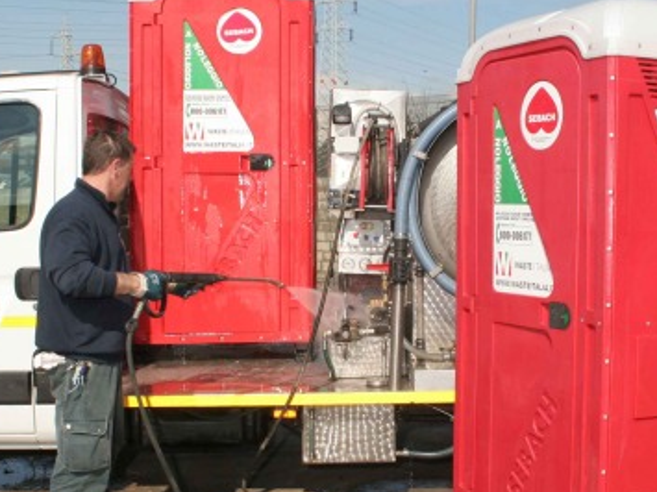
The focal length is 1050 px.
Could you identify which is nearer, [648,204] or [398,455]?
[648,204]

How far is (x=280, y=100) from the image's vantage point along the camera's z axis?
6.24m

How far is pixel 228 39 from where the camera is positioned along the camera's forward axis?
20.5 ft

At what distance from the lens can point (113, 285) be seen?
192 inches

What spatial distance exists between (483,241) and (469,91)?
72cm

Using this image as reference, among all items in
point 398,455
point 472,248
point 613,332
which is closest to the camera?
point 613,332

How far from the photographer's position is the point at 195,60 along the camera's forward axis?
625 centimetres

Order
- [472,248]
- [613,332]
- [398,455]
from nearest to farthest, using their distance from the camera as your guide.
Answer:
[613,332] → [472,248] → [398,455]

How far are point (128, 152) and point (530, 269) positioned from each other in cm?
202

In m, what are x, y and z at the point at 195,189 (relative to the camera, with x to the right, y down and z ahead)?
(-0.79, -0.34, 6.28)

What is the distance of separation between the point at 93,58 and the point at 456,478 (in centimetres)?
324

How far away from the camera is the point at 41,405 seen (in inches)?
232

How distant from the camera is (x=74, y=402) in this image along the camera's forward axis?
4.99 m

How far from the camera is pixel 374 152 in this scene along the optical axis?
6550 millimetres

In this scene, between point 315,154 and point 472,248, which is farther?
point 315,154

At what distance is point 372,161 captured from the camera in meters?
6.55

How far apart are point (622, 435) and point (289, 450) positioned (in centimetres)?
394

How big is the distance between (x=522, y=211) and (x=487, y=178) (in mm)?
317

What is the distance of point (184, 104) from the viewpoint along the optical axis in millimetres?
6266

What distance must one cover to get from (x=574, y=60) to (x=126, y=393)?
2999mm

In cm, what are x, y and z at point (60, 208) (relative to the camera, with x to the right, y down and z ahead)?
(-126, -18, 496)

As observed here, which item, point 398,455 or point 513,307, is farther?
point 398,455

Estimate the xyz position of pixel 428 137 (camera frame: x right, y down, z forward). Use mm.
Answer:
(591, -639, 6195)
